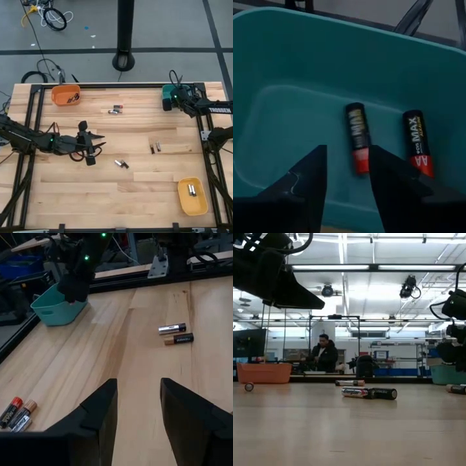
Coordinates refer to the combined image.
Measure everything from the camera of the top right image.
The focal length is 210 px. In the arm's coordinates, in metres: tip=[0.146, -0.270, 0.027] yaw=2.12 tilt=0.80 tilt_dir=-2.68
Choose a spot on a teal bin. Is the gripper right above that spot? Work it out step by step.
Teal bin: pixel (279, 77)
Where the gripper would land: (336, 169)
Gap right in the image ≈ -0.045 m
Gap up in the image ≈ 0.066 m
Image right, in the arm's axes = (cos(yaw), sin(yaw)) = (cos(2.12), sin(2.12)) = (-0.522, 0.853)
Image up, in the arm's axes = (-sin(yaw), cos(yaw)) = (-0.853, -0.522)
Move = gap right × image right + gap up × image up = -0.045 × (-0.522, 0.853) + 0.066 × (-0.853, -0.522) = (-0.033, -0.073) m
Goal = tip + move = (0.146, -0.270) + (-0.033, -0.073) = (0.113, -0.343) m
Length of the move = √((-0.033)² + (-0.073)²) = 0.080 m
Lined up (within 0.02 m)? 0.080 ≥ 0.02, so no
